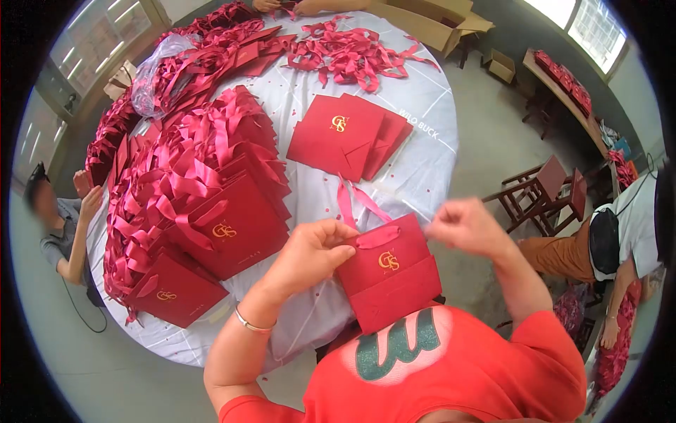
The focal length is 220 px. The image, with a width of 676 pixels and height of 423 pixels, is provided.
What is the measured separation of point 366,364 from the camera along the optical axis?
0.749 ft

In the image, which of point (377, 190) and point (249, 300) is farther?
point (377, 190)

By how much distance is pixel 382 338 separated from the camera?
25.2 cm

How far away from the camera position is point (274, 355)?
0.265 m

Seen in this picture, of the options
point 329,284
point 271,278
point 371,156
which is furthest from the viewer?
point 371,156

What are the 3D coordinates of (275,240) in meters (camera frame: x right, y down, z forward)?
(-0.101, 0.039, 0.311)

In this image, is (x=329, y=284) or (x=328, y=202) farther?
(x=328, y=202)

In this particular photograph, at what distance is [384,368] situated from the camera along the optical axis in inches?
8.43

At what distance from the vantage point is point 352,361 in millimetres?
233

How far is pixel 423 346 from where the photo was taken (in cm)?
22.1

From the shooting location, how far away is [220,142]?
229mm

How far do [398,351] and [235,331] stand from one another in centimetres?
20.4

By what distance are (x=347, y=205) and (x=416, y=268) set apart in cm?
14.1

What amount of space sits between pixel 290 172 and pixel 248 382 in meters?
0.347

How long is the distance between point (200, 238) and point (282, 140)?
23.8 cm

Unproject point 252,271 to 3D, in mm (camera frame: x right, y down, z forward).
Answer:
(-140, 89, 306)

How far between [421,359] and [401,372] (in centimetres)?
2.9

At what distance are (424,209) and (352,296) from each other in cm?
17.1

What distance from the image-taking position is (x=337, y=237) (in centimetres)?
28.4

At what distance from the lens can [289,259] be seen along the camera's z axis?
230mm

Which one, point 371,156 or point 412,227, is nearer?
point 412,227

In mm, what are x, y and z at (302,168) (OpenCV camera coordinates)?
(-68, -76, 356)

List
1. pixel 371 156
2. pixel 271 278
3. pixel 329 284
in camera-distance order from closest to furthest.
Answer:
pixel 271 278, pixel 329 284, pixel 371 156
